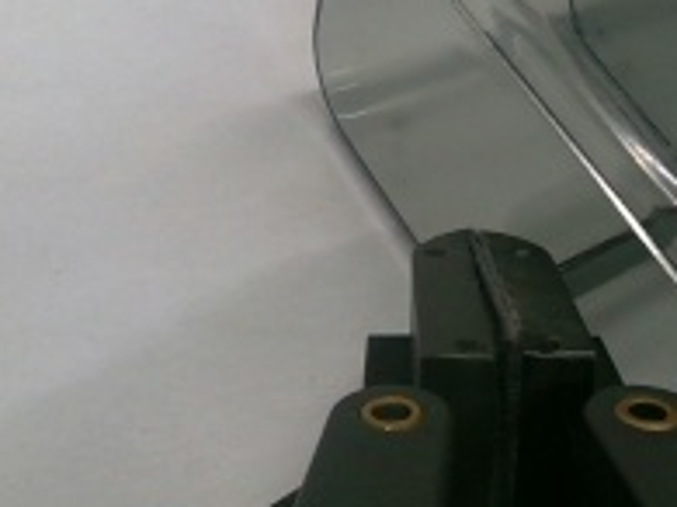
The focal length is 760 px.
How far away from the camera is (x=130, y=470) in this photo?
3.88 inches

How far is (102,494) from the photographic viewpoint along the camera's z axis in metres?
0.097

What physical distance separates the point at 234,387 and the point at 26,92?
0.061m

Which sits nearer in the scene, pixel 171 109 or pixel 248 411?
pixel 248 411

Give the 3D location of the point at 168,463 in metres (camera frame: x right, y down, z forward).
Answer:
(-0.022, 0.028, 0.100)

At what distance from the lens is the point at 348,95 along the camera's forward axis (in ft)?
0.412

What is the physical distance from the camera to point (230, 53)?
138mm

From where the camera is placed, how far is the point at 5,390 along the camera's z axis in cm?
10.2

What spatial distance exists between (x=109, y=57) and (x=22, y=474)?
71mm

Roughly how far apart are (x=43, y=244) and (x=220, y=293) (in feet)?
0.087

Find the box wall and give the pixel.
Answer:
(425, 130)

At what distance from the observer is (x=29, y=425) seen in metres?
0.100

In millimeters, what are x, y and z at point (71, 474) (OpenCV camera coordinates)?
(-34, 28, 97)

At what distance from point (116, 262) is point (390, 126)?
4.6 centimetres

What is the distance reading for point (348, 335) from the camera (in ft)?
0.372

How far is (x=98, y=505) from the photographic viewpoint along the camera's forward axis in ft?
0.314
